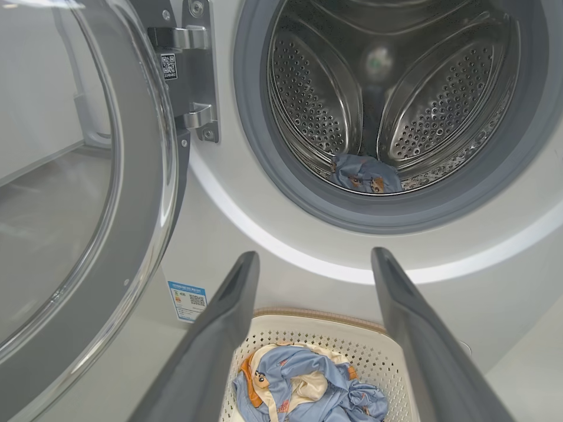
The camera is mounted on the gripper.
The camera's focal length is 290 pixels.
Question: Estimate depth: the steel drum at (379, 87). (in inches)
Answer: Approx. 22.4 inches.

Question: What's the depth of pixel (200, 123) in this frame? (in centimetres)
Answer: Approx. 31.3 centimetres.

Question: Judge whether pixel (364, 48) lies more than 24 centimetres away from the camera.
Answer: Yes.

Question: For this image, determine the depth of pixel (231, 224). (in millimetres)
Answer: Approx. 373 millimetres.

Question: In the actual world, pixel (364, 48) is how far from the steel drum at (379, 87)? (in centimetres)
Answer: Approx. 7.8 centimetres.

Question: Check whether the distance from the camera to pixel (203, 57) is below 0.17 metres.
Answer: No.

